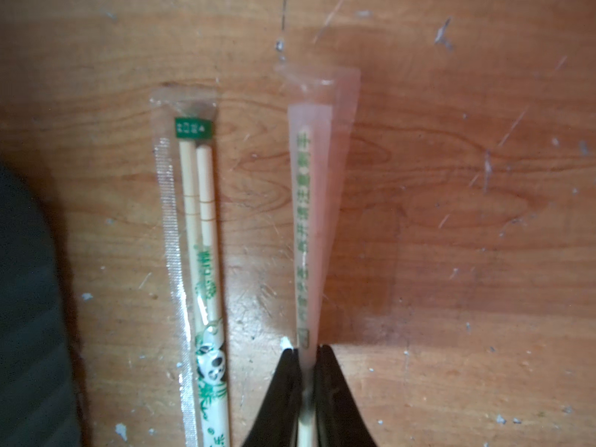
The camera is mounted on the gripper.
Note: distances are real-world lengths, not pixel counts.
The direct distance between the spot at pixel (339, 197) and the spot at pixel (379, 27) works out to 52 millimeters.
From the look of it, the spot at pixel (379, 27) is 78 millimeters from the camera.
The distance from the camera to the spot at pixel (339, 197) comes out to 91 millimeters.
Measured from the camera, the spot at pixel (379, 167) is 88 millimeters away.
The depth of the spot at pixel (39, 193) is 101 millimeters.
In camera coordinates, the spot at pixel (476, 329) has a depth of 99 millimeters.
